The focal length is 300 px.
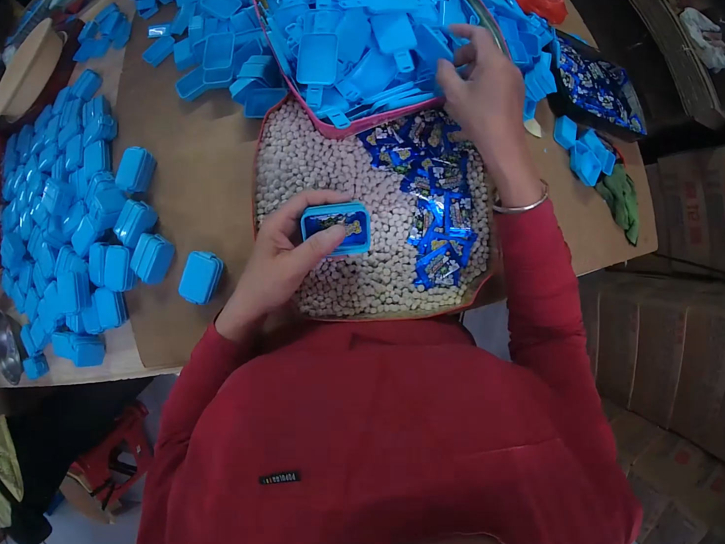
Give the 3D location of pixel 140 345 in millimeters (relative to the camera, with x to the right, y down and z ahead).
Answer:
(-335, 108, 358)

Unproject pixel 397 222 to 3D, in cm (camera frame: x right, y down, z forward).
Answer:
(4.2, -6.0, 36.3)

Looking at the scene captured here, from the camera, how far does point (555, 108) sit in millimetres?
420

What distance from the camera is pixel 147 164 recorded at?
322mm

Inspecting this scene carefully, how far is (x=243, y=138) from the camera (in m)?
0.36

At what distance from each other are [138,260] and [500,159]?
1.385 feet

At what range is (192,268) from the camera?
0.32 metres

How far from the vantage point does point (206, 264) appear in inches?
12.61

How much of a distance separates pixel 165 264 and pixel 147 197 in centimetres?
11.5

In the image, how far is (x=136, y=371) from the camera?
354 millimetres

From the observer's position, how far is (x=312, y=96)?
25.7 centimetres

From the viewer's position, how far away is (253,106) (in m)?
0.35

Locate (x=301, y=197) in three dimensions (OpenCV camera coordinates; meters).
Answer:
(-0.053, -0.066, 0.257)

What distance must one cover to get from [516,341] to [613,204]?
0.39 meters

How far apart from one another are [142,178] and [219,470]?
36.9cm

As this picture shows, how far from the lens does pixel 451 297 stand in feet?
1.21

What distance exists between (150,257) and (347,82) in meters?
0.31

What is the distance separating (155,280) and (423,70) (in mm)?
416
